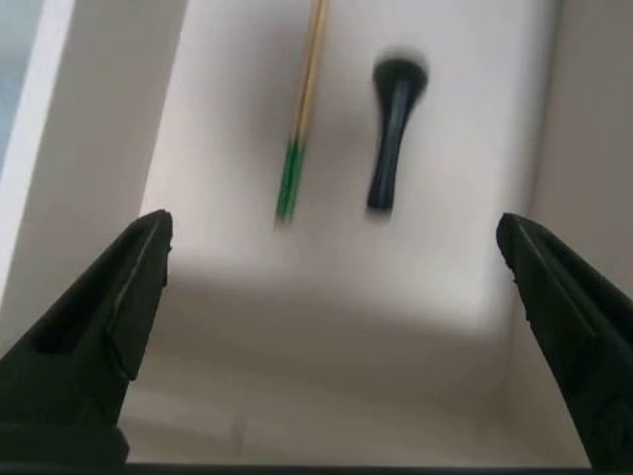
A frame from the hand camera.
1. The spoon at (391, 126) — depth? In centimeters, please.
37.2 centimeters
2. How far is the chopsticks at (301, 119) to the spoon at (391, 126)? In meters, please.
0.079 meters
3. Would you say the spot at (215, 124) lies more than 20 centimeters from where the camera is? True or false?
true
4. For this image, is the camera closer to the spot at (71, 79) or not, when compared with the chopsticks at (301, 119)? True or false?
true
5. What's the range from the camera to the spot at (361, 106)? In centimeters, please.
38.7 centimeters
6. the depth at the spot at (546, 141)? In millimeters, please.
358 millimeters
